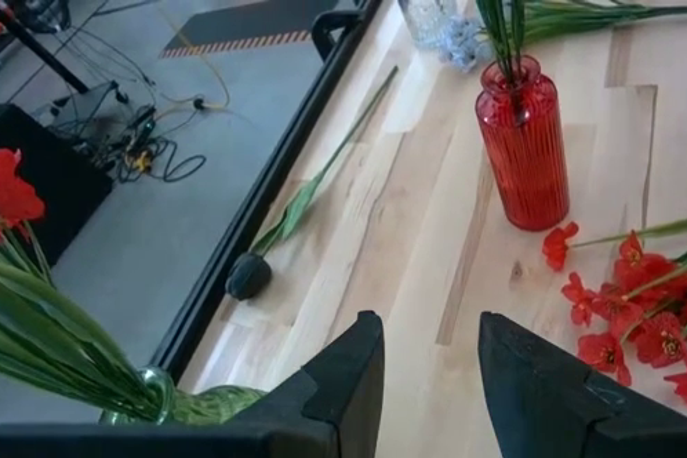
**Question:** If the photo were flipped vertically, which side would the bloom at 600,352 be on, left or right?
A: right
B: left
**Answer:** A

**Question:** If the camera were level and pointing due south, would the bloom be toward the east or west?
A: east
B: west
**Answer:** B

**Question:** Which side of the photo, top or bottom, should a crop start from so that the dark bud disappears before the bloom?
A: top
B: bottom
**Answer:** A

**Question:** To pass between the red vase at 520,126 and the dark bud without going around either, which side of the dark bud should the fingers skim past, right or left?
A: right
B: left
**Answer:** A

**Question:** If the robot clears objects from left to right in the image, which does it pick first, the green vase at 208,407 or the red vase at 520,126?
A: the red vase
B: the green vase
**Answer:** B

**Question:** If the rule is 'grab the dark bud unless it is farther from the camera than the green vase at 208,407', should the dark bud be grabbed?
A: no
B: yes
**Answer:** A

